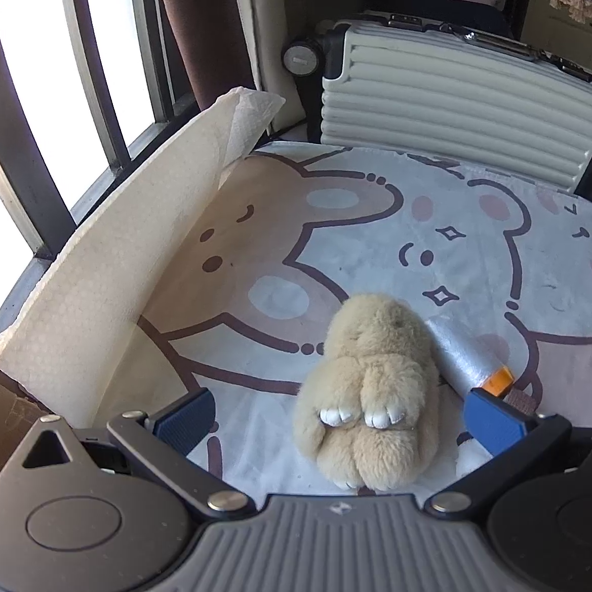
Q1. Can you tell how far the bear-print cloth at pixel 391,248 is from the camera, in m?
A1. 0.423 m

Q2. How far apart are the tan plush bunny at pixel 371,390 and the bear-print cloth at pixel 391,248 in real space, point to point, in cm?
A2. 21.7 cm

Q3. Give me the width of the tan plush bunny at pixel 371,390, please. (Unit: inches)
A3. 4.2 in

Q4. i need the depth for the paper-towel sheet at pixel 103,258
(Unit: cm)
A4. 25.9 cm

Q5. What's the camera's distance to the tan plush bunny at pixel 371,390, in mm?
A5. 246 mm

